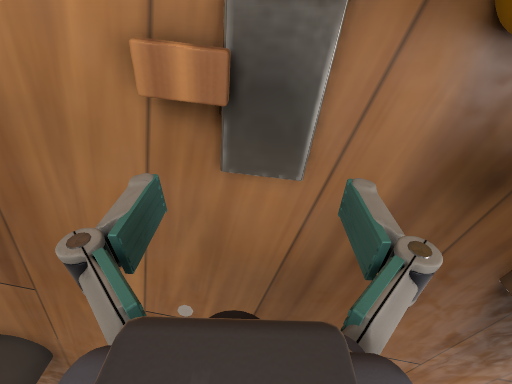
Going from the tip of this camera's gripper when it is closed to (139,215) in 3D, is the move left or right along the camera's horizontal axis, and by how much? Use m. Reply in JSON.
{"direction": "left", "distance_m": 0.049}

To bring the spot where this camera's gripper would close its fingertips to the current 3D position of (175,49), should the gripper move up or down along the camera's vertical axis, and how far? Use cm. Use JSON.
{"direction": "up", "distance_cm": 7.1}

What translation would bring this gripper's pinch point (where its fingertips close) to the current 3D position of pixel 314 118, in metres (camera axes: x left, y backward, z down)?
(-0.037, -0.016, -0.046)

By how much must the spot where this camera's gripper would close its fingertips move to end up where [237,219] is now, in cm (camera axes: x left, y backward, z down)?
(1.4, -7.7, 2.2)

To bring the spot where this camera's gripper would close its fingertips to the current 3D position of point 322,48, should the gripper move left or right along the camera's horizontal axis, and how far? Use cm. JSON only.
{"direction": "right", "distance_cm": 3.7}

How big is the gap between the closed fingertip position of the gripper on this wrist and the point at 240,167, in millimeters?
45

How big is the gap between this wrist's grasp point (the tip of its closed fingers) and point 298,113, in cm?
5.8

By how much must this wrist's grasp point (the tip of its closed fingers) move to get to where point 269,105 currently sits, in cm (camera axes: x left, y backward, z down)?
(-1.0, -1.3, -5.3)

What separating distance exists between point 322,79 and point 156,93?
0.301 feet

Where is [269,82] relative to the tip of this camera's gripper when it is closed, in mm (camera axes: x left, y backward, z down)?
(-10, -5, -63)

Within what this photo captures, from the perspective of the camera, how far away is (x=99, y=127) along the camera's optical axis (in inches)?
6.73

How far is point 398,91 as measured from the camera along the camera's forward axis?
0.146m

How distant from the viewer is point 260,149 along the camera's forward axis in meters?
0.167

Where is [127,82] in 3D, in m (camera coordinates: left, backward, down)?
(0.078, -0.152, -0.066)

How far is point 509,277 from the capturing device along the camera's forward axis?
230 mm

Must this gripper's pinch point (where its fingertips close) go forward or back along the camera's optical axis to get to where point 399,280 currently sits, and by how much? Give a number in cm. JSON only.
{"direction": "back", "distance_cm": 5.6}

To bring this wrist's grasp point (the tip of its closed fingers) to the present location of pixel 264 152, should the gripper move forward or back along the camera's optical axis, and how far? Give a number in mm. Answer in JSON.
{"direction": "forward", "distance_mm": 32}

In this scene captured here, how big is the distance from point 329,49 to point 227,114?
2.60 inches

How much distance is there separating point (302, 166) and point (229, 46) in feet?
0.279

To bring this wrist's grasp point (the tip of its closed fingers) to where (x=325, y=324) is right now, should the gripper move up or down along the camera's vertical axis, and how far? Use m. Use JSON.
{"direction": "down", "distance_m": 0.017}
